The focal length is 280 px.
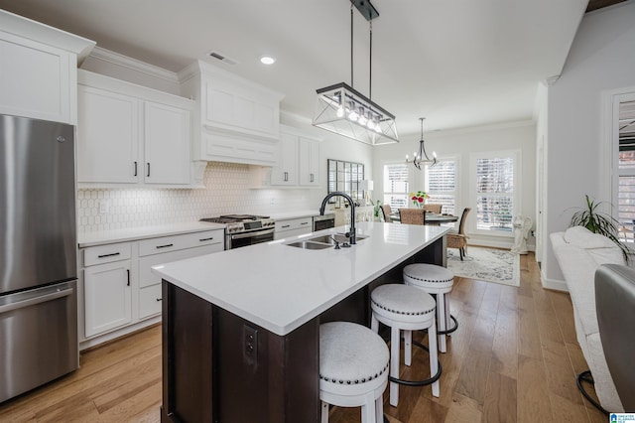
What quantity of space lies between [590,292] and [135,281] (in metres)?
3.39

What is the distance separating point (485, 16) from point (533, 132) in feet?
15.5

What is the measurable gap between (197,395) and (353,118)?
203 centimetres

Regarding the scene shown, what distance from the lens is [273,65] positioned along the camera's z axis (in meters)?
3.17

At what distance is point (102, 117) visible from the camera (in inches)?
101

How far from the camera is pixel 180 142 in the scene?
318cm

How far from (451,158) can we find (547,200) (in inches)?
132

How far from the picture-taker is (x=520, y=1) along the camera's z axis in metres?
2.15

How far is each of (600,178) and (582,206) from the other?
36 centimetres

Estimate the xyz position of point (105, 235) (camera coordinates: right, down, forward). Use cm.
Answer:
(-194, 22, 258)

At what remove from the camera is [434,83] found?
150 inches

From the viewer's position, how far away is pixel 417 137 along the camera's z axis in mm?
7270

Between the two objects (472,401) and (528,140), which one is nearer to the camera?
(472,401)

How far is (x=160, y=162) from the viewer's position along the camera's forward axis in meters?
3.01

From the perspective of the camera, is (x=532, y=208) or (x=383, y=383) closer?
(x=383, y=383)

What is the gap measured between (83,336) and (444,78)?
15.3ft

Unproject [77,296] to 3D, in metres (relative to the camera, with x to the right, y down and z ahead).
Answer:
(-1.81, 0.64, 2.13)

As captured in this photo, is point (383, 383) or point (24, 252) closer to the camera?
point (383, 383)

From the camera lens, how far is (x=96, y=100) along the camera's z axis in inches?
99.7

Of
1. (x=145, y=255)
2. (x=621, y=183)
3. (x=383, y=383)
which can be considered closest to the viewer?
(x=383, y=383)

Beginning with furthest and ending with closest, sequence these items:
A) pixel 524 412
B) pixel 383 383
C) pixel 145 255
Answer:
pixel 145 255 > pixel 524 412 > pixel 383 383

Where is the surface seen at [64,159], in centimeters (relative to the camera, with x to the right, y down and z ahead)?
(-179, -37, 200)

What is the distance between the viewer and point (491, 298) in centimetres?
343
